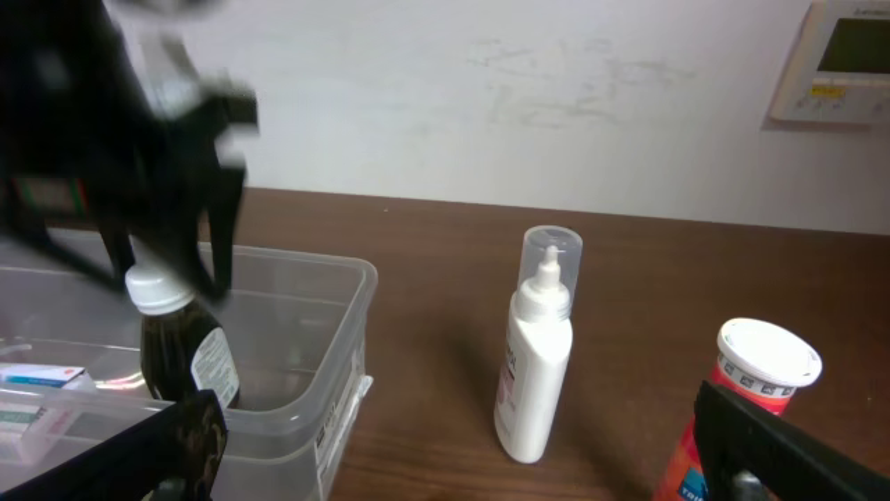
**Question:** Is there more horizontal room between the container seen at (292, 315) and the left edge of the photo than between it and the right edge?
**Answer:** no

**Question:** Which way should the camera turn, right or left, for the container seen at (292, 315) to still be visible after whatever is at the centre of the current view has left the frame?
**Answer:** left

